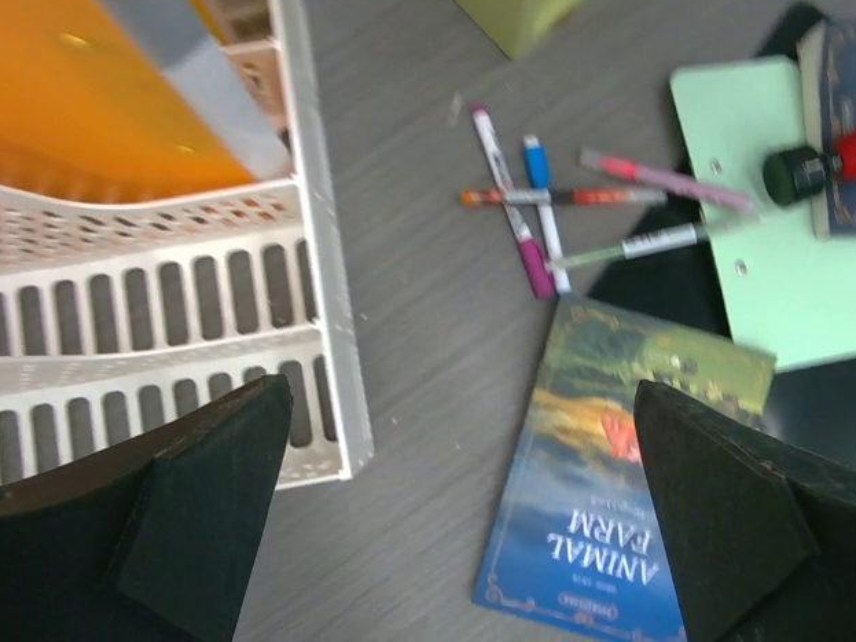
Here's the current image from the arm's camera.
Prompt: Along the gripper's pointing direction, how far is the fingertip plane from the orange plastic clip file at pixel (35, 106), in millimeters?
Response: about 145 millimeters

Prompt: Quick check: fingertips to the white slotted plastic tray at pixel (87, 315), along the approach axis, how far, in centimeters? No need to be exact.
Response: about 17 centimeters

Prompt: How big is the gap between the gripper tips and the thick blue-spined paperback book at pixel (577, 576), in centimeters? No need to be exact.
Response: about 29 centimeters

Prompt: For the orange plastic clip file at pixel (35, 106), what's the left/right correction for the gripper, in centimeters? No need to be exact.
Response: 18 centimeters to the left

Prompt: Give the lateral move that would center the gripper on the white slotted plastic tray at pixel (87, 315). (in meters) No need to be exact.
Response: 0.25 meters to the left

